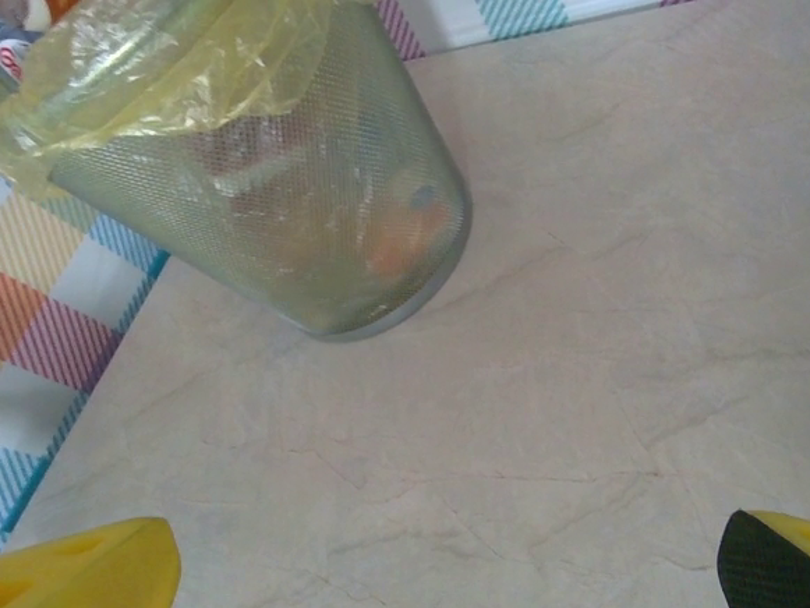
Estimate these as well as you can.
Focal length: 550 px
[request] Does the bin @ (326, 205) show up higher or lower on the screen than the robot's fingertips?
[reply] higher
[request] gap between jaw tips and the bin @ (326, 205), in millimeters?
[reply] 294
